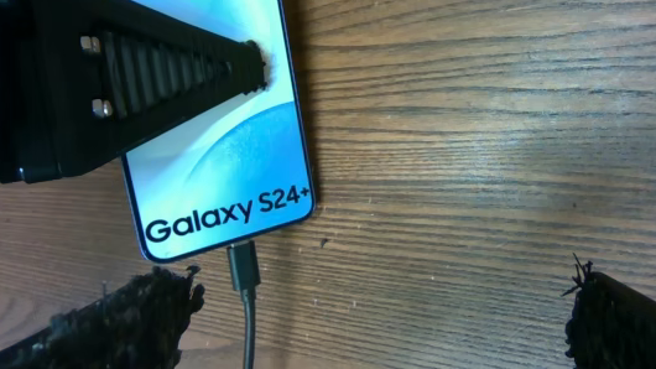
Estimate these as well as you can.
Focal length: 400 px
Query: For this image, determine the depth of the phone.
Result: 17.4 cm or so.
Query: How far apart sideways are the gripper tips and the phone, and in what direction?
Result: 7.2 cm left to line up with the phone.
